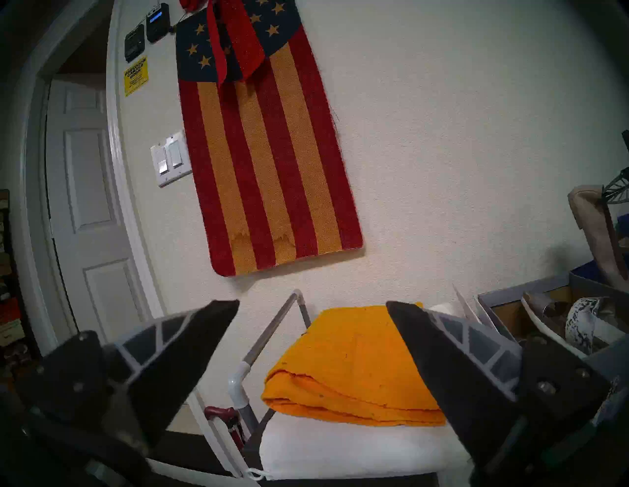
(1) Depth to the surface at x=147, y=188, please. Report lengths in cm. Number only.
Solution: 59.0
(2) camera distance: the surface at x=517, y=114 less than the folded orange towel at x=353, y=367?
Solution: no
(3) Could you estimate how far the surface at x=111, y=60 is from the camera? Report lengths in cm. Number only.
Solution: 58.1
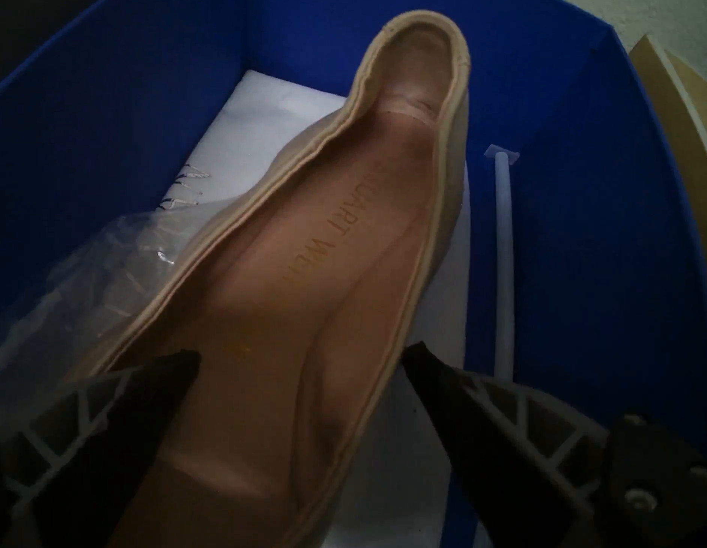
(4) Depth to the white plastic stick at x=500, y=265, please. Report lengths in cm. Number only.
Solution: 17.9
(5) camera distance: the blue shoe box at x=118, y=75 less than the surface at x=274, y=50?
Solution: yes
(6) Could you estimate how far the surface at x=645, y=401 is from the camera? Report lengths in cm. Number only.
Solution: 8.6
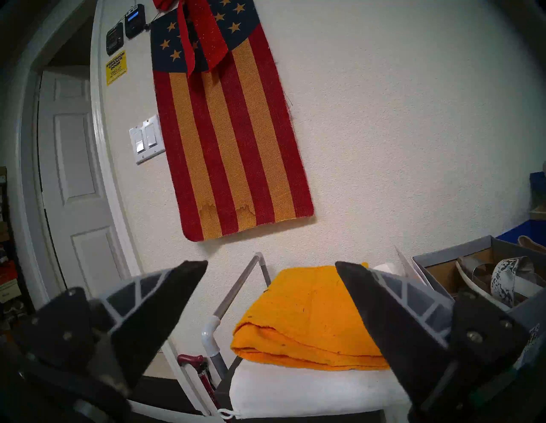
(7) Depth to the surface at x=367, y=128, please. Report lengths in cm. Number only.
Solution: 45.1
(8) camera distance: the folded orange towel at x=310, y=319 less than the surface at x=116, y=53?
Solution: yes
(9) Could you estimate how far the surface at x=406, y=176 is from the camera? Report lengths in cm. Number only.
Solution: 44.3
